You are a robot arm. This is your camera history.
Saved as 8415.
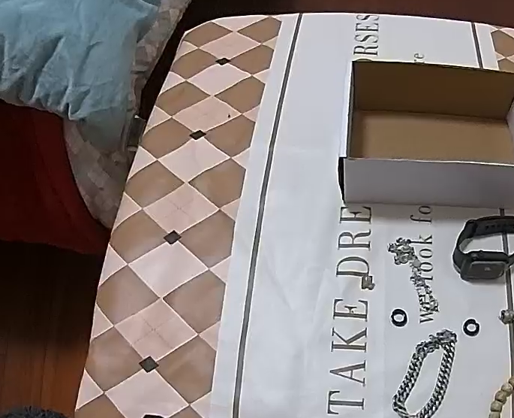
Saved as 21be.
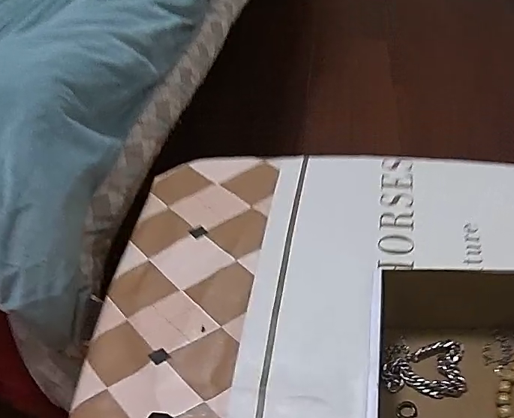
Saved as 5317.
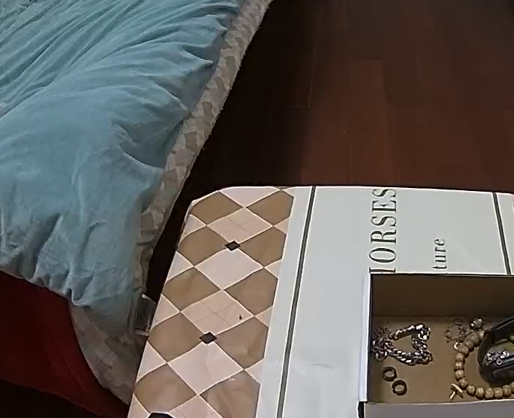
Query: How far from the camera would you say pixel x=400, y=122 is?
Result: Roughly 134.7 centimetres
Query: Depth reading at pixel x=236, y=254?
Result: Roughly 51.8 centimetres
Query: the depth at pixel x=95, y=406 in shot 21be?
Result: Roughly 31.0 centimetres
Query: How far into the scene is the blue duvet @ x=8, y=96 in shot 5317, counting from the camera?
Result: Roughly 76.6 centimetres
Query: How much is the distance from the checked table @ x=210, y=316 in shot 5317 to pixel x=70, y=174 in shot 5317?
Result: Roughly 22.1 centimetres
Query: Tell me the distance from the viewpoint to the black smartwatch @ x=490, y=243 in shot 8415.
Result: Roughly 36.9 centimetres
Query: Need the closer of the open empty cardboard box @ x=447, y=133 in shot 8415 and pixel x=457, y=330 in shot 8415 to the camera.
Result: Pixel x=457, y=330 in shot 8415
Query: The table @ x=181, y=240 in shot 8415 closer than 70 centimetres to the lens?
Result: Yes
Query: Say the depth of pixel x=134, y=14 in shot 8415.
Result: Roughly 53.8 centimetres
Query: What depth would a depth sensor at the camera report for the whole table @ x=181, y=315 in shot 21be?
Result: Roughly 34.9 centimetres
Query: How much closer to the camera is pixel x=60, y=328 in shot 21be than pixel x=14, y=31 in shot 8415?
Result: 6.0 centimetres
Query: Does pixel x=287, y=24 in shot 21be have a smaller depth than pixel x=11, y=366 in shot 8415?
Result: No
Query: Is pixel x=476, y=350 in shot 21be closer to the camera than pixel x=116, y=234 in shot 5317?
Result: Yes
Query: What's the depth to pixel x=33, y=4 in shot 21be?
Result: Roughly 75.1 centimetres
